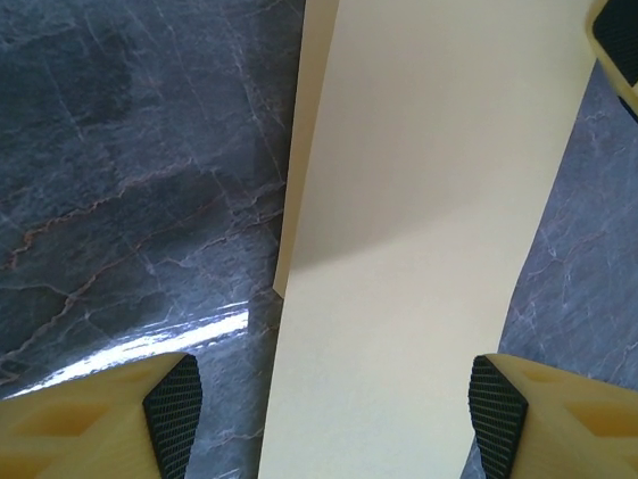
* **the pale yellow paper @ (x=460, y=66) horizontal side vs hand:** right
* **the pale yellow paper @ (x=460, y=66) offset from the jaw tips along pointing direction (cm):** 7.0
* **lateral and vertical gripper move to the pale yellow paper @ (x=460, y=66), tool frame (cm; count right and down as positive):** [3.7, -5.2]
